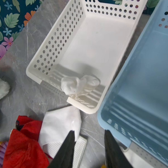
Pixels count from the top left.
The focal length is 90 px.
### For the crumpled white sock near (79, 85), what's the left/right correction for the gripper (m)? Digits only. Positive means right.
-0.015

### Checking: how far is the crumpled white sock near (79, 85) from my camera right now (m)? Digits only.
0.199

